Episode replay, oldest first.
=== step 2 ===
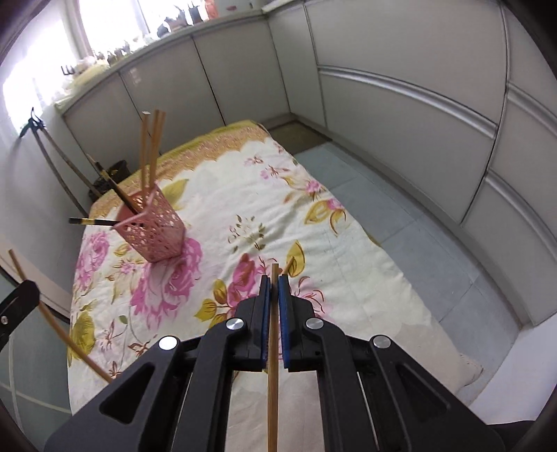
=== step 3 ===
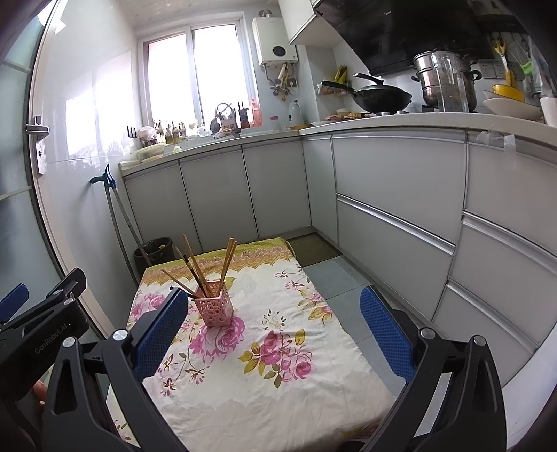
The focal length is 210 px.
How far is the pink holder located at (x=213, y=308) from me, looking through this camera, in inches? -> About 19 inches.
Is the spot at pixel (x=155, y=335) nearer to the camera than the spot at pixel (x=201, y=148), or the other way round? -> The spot at pixel (x=155, y=335) is closer.
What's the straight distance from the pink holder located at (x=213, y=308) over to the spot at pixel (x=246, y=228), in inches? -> Best guess: 39 inches.
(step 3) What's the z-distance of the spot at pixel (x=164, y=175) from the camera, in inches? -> About 47 inches from the camera.
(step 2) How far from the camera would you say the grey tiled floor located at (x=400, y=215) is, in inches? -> Close to 25 inches.
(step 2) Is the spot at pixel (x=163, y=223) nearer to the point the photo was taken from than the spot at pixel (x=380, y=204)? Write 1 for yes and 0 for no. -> 1
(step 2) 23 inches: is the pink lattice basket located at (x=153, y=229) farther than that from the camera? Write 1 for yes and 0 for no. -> 0
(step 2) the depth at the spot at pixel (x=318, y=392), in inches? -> Its depth is about 6 inches.
